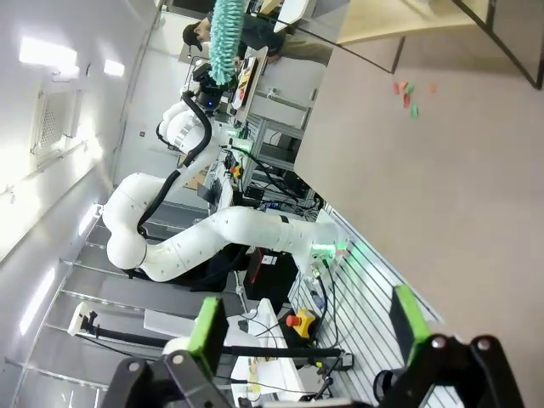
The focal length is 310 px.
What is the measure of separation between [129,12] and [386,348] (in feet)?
14.573

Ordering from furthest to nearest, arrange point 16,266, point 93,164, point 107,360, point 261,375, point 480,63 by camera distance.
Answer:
point 93,164 > point 107,360 > point 16,266 > point 261,375 > point 480,63

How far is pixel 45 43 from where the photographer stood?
165.4 centimetres

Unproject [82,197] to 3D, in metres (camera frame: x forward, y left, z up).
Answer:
(3.816, 2.564, 0.203)

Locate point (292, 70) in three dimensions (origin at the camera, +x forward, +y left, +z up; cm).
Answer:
(344.6, -32.5, 169.6)

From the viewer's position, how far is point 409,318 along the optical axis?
0.106m

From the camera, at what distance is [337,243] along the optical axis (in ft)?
3.082

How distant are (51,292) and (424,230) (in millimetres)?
3591

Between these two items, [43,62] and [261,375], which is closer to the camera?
[261,375]

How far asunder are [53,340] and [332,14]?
3664 mm

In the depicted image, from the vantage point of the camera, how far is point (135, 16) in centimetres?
351.5

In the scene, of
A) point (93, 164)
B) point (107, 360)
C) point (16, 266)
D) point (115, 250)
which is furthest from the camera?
point (93, 164)

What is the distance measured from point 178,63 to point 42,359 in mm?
4976

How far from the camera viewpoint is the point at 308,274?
0.975m

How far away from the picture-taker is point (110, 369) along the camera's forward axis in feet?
8.066

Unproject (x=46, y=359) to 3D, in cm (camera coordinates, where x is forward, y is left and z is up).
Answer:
(214.3, 207.0, -139.5)

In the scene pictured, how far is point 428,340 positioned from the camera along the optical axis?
0.297 ft

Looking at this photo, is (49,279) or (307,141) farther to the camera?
(49,279)

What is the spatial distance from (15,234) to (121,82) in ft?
10.280

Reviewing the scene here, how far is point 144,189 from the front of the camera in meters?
0.831

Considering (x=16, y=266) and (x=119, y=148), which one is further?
(x=119, y=148)

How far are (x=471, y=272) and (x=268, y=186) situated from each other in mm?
2163

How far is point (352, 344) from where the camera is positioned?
77.1 centimetres
